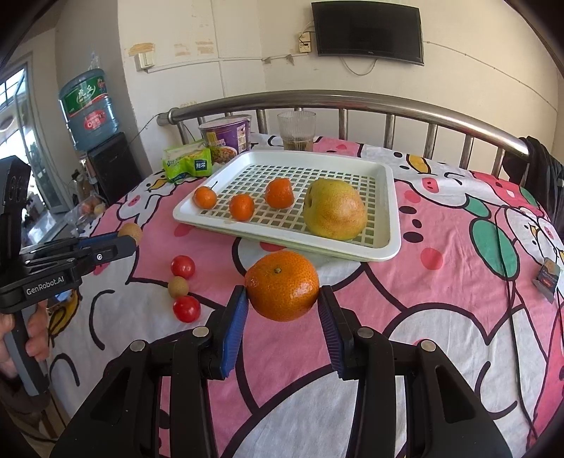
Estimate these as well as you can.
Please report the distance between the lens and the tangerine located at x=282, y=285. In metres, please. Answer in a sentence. In this image, the depth of the tangerine located at x=282, y=285 is roughly 0.107 m.
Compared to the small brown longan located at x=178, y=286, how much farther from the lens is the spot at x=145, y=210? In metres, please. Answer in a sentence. The additional distance from the camera to the spot at x=145, y=210, beyond the small brown longan located at x=178, y=286, is 0.169 m.
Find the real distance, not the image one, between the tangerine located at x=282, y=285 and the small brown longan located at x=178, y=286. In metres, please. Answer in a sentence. The distance of the tangerine located at x=282, y=285 from the small brown longan located at x=178, y=286 is about 0.163 m.
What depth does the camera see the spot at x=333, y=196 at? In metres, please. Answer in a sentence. The distance between the lens and the spot at x=333, y=196 is 0.214 m.
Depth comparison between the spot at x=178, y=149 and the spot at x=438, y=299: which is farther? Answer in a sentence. Ranking the spot at x=178, y=149 and the spot at x=438, y=299 by depth, the farther comes out as the spot at x=178, y=149.
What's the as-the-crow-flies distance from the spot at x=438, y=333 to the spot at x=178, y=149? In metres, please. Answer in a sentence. The spot at x=438, y=333 and the spot at x=178, y=149 sit about 0.635 m from each other.
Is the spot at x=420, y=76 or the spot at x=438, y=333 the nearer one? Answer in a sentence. Of the spot at x=420, y=76 and the spot at x=438, y=333, the one in front from the camera's view is the spot at x=438, y=333.
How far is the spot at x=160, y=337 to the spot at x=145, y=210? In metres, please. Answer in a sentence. The distance from the spot at x=160, y=337 to the spot at x=145, y=210 is 0.297 m.
